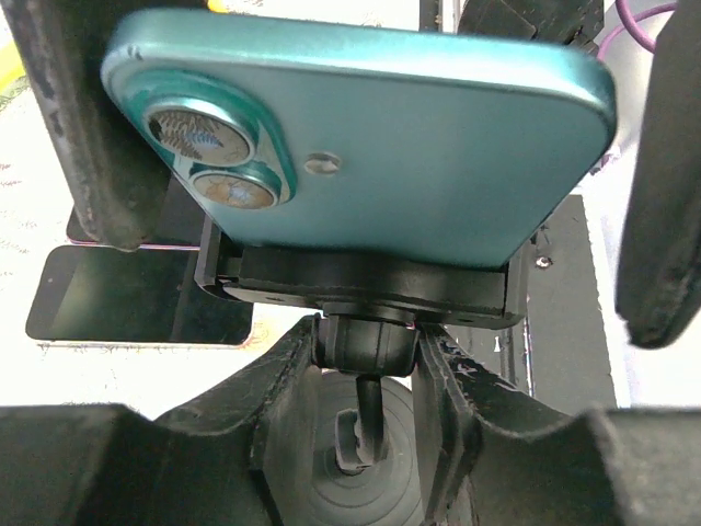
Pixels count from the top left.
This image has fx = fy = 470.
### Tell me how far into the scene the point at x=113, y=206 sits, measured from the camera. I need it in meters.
0.080 meters.

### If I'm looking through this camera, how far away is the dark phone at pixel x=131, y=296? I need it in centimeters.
33.0 centimeters.

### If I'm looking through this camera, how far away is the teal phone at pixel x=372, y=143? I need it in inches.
2.7 inches.

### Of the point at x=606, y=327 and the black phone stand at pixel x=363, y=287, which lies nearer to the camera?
The black phone stand at pixel x=363, y=287.

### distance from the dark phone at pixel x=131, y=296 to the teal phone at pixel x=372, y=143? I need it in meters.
0.305 meters.

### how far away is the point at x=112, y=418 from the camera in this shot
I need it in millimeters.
34 millimeters.

